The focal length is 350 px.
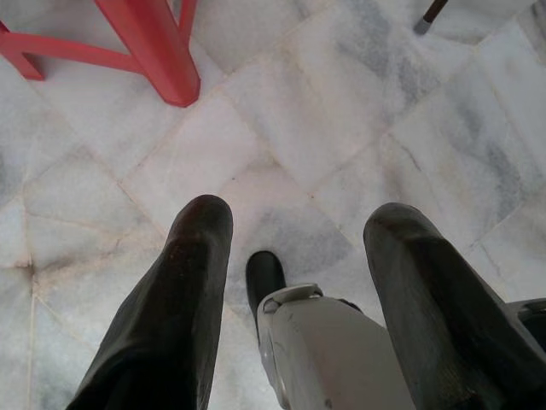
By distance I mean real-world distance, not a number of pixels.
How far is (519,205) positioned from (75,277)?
87.7 cm

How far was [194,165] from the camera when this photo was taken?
25.93 inches

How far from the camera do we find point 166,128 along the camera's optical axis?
66.1cm

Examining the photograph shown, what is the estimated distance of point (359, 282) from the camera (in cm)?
66.0

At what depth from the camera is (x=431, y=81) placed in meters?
0.70

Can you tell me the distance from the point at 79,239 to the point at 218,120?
0.34 metres

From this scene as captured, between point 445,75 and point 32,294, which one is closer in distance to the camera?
point 32,294

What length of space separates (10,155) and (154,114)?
0.28 metres

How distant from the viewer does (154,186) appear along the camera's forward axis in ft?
2.14

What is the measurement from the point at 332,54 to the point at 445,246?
69.4cm

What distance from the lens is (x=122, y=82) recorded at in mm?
662

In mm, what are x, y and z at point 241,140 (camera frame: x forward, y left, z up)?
(667, 65, 127)

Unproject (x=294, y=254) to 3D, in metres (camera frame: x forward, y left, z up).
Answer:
(0.657, -0.036, -0.092)

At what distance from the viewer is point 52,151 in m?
0.65

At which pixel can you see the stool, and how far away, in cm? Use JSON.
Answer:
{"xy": [161, 60], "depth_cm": 52.3}

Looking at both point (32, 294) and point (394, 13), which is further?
point (394, 13)

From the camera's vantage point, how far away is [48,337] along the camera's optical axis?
629mm
